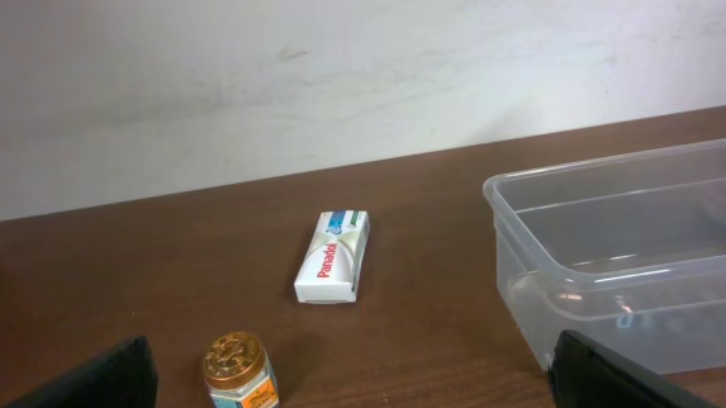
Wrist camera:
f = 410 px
Of the spot at x=593, y=349 and the spot at x=274, y=27, which sits deeper in the scene?
=> the spot at x=274, y=27
How far does the spot at x=0, y=119 lie from the point of view of this shot, in m?
=> 0.550 m
Which one is closer to the lens, the spot at x=347, y=131 or the spot at x=563, y=167, in this image?
=> the spot at x=563, y=167
Could you estimate how far the spot at x=283, y=299 is from the camera, in m?
=> 0.374 m
How far away does the spot at x=711, y=298 sit from the point where this was shot, in m?
=> 0.215 m
